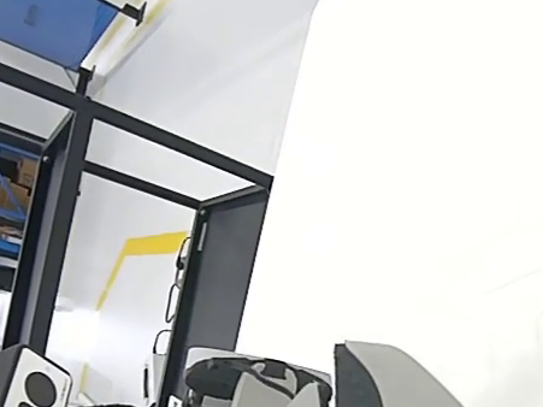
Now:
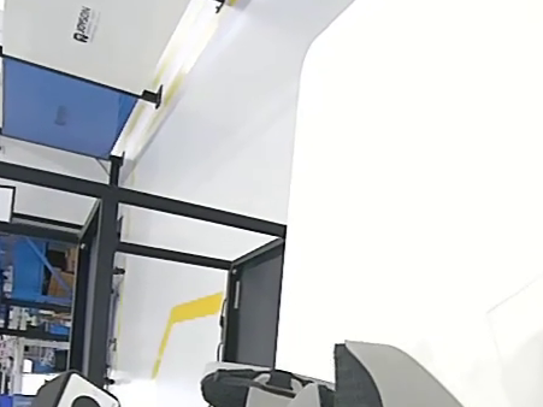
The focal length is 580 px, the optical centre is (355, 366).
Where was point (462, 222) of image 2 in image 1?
[463, 201]
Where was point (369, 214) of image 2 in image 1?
[364, 177]
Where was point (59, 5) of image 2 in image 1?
out of view
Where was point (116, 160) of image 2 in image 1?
[85, 73]
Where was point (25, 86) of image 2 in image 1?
out of view
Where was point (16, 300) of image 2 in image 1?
out of view
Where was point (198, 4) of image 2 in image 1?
out of view
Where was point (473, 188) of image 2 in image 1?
[480, 169]
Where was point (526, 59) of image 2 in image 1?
out of view
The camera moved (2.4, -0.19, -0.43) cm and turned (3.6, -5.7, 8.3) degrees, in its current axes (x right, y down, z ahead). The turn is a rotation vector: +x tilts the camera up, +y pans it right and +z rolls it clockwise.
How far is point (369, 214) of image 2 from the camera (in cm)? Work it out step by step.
Same point in image 1: (364, 177)
Lens distortion: small
Without the rotation = (364, 177) rotated by (-3.6, 5.7, -8.3) degrees = (397, 212)
Disparity in x = 397 - 369 = 28 px
Pixels from centre = 397 - 355 = 42 px
Depth = (focal length * move right - pixels from centre * move ahead) / disparity = (580 * 2.4 - 42 * (-0.43)) / 28 = (1392 - (-18.06)) / 28 = 1410.06 / 28 = 50.4 cm
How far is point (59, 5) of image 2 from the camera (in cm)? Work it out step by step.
Same point in image 1: out of view, so can't triangulate
Depth ~ 362.1 cm
